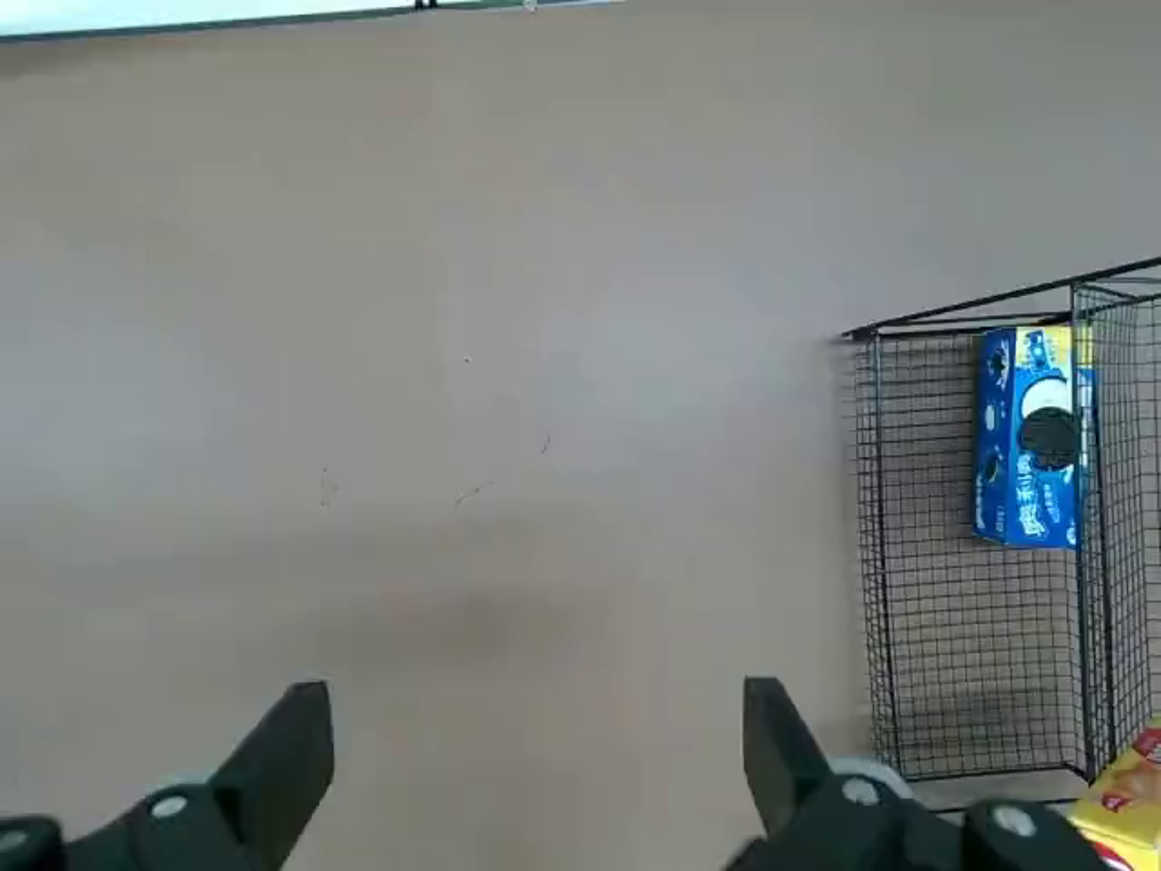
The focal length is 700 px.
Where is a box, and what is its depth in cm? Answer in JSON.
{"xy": [1025, 421], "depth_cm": 55.1}
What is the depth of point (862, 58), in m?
0.605
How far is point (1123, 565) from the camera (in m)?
0.610
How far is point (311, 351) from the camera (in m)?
0.608
